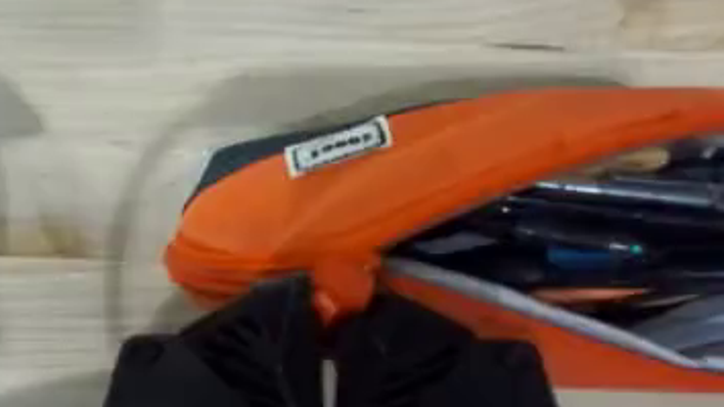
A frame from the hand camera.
How long would a straight line from point 205,283 to point 223,43 be? (in centimeters)
roughly 11.6 cm
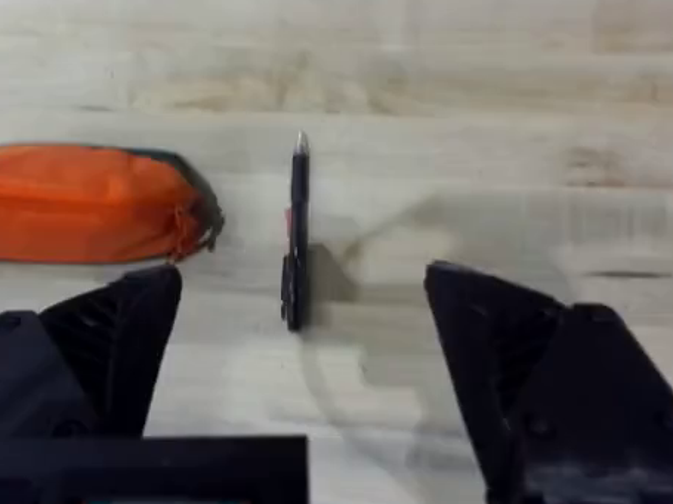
How long would a straight line from the bag at 42,203 to point 90,110 be? (in centimeters)
roughly 12.6 cm
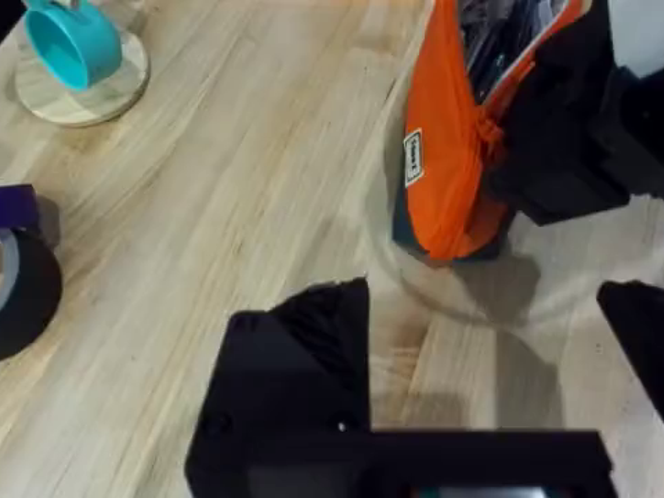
How long would a straight line from the round wood coaster at 80,108 to point 336,226 be? (in centimeters)
roughly 21.9 cm
